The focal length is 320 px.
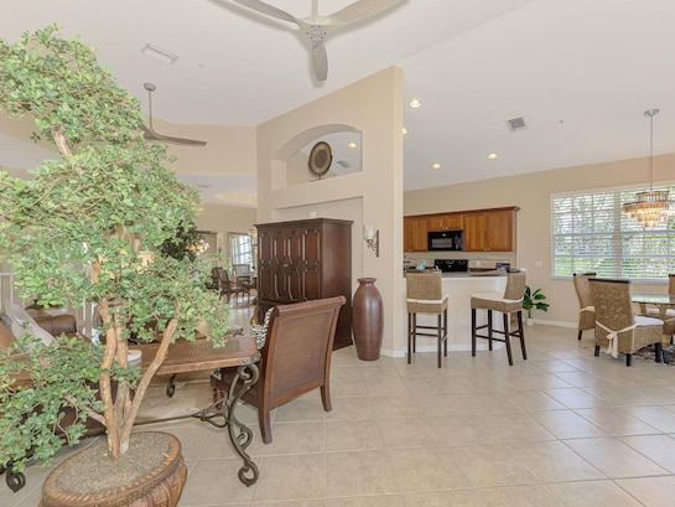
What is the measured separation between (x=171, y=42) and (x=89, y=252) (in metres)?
3.78

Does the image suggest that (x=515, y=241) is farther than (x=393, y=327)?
Yes

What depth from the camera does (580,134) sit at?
517cm

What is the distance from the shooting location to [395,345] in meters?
4.23

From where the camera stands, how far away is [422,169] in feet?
24.0

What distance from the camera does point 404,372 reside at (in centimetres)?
366

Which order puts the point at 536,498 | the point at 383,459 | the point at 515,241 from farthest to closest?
1. the point at 515,241
2. the point at 383,459
3. the point at 536,498

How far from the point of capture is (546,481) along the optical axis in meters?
1.85

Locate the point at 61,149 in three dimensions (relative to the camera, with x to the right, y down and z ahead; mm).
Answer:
(-935, -353, 1131)

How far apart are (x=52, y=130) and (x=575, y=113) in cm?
605

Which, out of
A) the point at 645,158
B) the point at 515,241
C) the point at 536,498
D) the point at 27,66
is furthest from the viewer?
the point at 515,241

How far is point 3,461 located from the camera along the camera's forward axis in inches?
41.6

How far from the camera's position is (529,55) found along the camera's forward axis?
397cm

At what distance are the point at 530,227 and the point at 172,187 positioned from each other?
272 inches

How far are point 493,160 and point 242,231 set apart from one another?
318 inches

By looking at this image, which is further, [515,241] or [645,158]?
[515,241]

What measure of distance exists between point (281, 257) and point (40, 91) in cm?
400

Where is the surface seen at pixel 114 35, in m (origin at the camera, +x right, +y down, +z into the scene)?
(-2.47, -2.42, 3.69)

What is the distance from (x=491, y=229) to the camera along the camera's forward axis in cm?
690

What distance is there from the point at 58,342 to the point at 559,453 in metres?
2.87

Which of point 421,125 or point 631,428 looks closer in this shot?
point 631,428

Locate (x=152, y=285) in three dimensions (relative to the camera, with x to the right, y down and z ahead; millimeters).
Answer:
(-697, 122, 1252)

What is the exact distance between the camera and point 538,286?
6.40m
